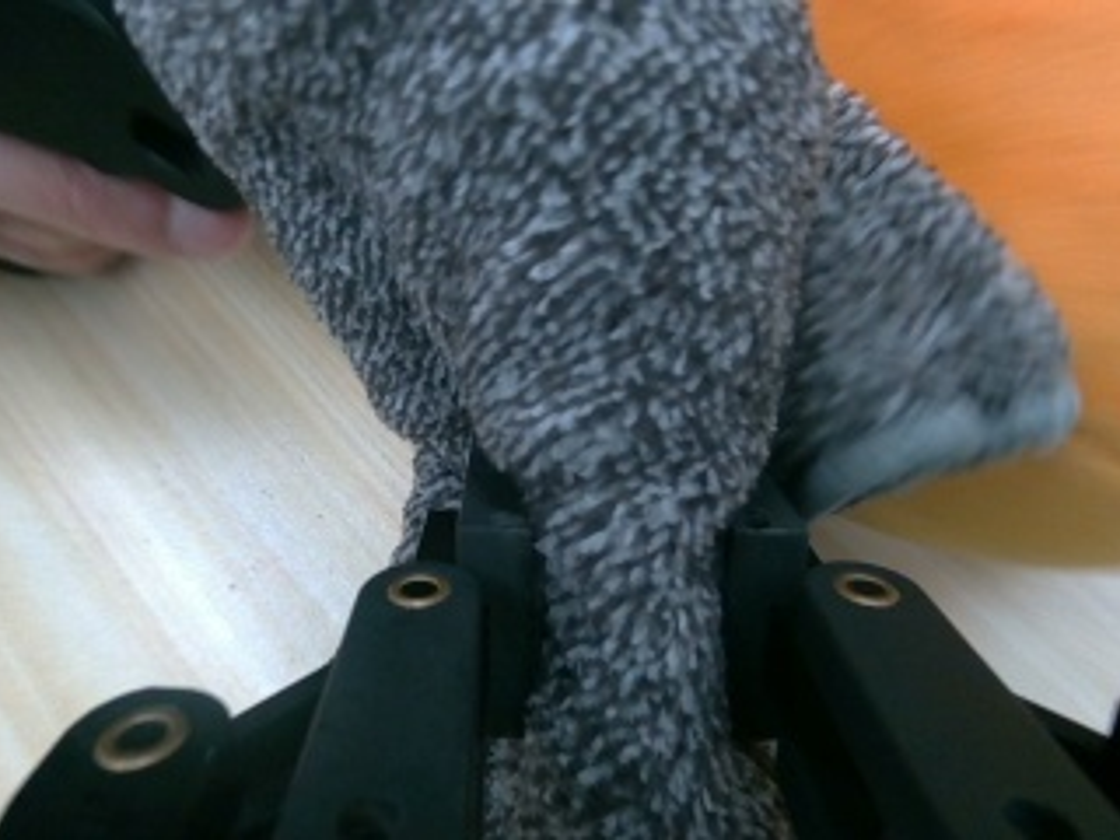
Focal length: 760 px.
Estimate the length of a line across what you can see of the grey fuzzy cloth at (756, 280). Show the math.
Actual size ~ 7.0 cm
Opposite edges: (410, 436), (953, 193)
Apparent size = sqrt((953 - 410)**2 + (436 - 193)**2) = 595 px
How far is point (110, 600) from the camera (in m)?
0.17
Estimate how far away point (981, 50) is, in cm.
19.4
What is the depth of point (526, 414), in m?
0.08
